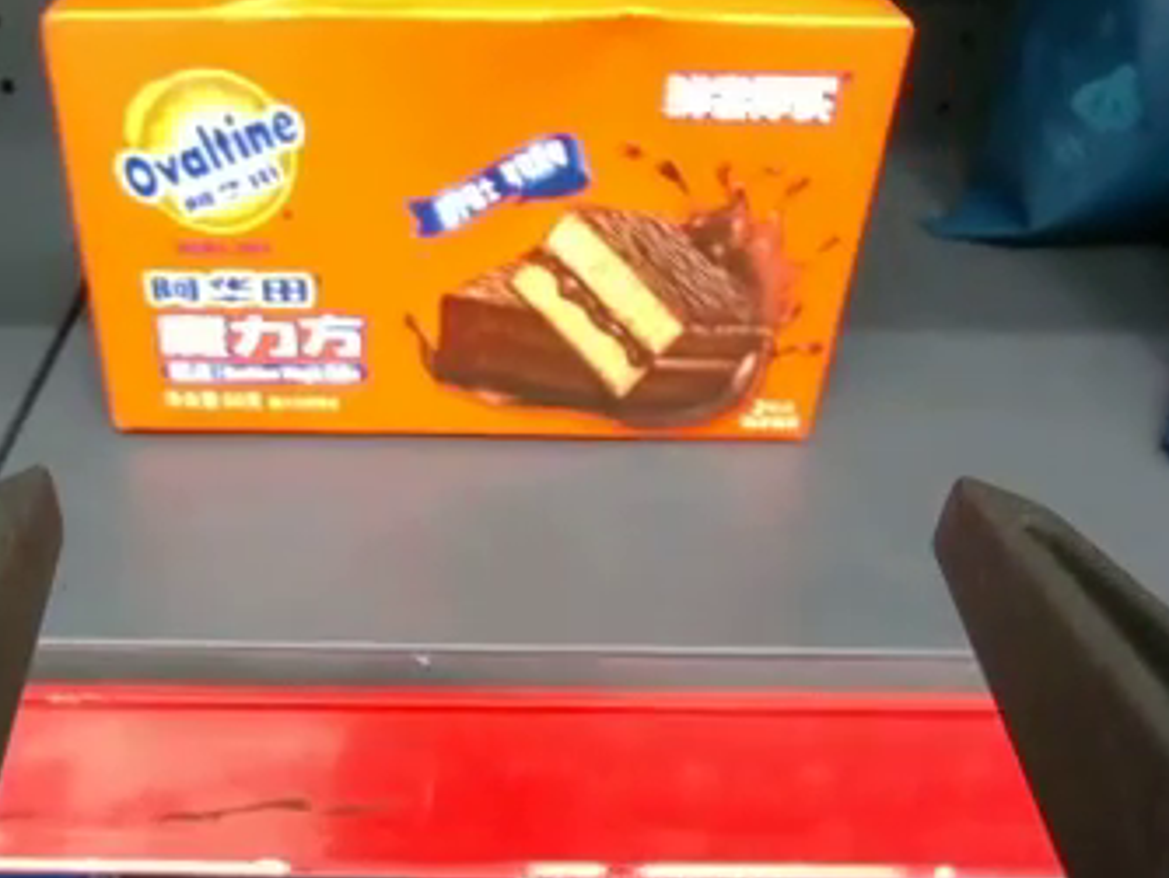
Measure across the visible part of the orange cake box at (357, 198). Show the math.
True size ≈ 18.8 cm
Edge pixels: (76, 195), (867, 206)
Apparent size = √((867 - 76)² + (206 - 195)²) = 791 px
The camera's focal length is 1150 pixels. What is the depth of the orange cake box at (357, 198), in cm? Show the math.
Depth = focal length · true size / apparent size = 1150 · 18.8 / 791 = 27.3 cm
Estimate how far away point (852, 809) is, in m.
0.25
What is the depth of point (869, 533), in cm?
27.9
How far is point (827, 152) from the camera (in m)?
0.26
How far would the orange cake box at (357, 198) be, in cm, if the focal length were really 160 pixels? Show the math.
Depth = focal length · true size / apparent size = 160 · 18.8 / 791 = 3.8 cm
